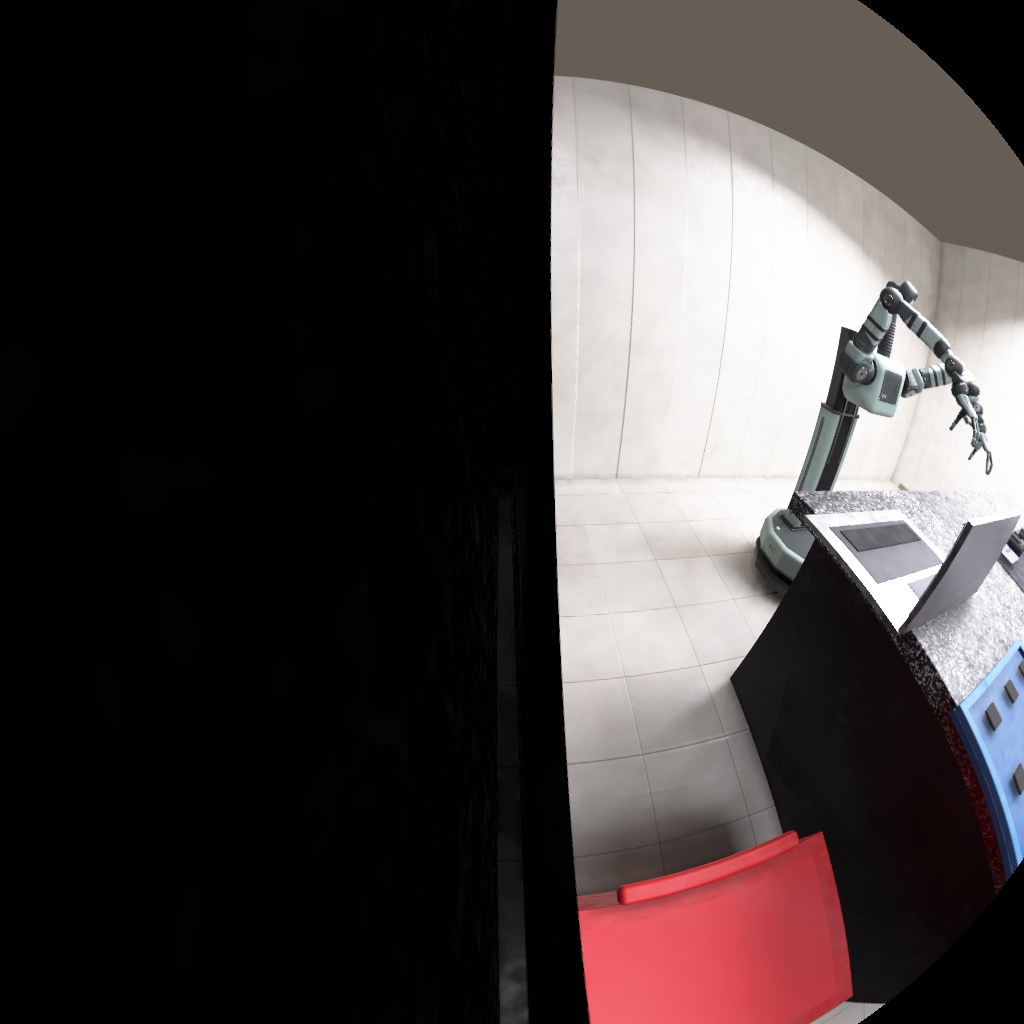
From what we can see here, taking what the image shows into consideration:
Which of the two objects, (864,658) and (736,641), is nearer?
(864,658)

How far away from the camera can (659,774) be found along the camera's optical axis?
86.7 centimetres

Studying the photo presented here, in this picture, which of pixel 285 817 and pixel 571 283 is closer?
pixel 285 817

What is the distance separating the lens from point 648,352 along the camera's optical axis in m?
1.85

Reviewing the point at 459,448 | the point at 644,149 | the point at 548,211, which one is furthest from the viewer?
the point at 644,149

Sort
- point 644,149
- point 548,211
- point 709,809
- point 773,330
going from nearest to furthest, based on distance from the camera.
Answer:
1. point 548,211
2. point 709,809
3. point 644,149
4. point 773,330

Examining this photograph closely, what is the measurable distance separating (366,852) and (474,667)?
0.48 meters

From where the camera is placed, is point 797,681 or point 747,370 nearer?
point 797,681

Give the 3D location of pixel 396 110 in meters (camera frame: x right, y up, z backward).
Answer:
(-0.076, 0.266, -0.133)

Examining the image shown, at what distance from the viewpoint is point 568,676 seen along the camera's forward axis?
3.928 ft

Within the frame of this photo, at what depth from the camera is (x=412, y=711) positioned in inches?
8.31

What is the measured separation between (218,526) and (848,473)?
12.262 ft

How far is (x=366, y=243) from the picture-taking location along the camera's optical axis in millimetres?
142

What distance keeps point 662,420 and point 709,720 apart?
1.68 meters

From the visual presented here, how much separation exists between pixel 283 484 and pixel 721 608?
1673mm

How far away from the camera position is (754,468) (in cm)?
227.4

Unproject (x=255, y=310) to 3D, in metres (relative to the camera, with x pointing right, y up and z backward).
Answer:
(-0.070, 0.055, -0.074)

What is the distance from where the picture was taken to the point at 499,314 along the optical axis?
162.9 centimetres

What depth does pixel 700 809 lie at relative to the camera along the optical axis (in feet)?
2.44

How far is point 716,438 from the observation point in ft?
7.05

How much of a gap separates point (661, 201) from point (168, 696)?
2.27 meters

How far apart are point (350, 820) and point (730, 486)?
263.9 centimetres

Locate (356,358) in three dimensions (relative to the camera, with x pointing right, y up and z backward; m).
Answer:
(-0.070, 0.069, -0.149)
